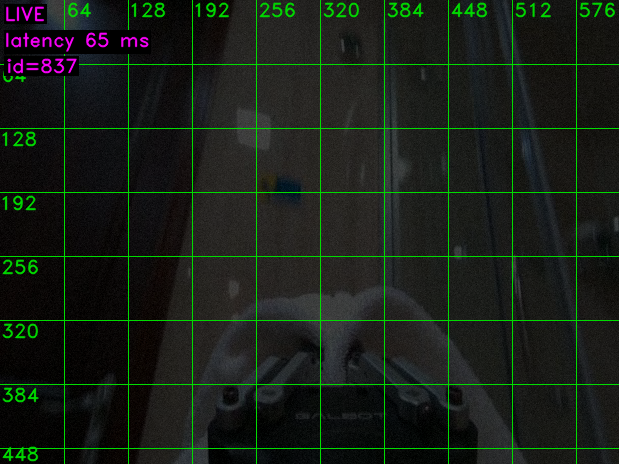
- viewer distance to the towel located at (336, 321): 187 mm
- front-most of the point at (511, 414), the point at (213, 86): The point at (511, 414)
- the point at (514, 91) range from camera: 520 mm
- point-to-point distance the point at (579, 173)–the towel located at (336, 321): 1337 mm
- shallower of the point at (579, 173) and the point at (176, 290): The point at (176, 290)
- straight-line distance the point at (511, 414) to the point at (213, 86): 888 mm
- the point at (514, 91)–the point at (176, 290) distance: 712 mm
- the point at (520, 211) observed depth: 469 mm
